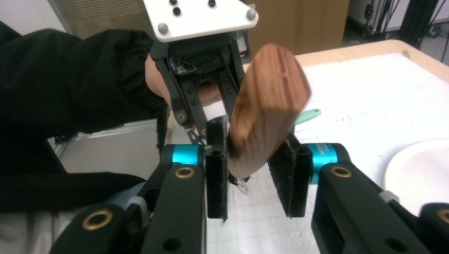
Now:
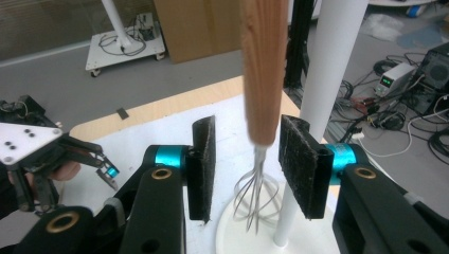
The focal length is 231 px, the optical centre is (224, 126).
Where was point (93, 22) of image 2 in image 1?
hidden
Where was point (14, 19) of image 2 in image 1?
[122, 17]
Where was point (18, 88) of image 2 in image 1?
hidden
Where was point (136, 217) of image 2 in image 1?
on the gripper
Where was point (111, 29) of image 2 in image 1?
hidden
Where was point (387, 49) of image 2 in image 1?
out of view
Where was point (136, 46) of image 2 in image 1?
hidden
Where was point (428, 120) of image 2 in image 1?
out of view
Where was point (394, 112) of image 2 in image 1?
out of view
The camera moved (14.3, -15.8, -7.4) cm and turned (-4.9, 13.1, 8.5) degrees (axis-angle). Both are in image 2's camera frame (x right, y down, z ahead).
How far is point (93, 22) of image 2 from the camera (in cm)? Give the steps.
In image 1: hidden, so can't triangulate
Depth ~ 221.6 cm
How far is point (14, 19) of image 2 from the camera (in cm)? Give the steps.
In image 1: (122, 17)
Lens distortion: small
Corrected for the turn = (122, 17) rotated by (4.9, -13.1, -8.5) degrees = (22, -4)
Disparity in y = -4 - 19 = -23 px
Pixels from centre = -4 - 126 = -130 px
Depth = (focal length * move down - pixels from centre * move ahead) / disparity = (231 * (-15.8) - (-130) * (-7.4)) / (-23) = (-3649.8 - 962) / (-23) = -4611.8 / (-23) = 200.5 cm
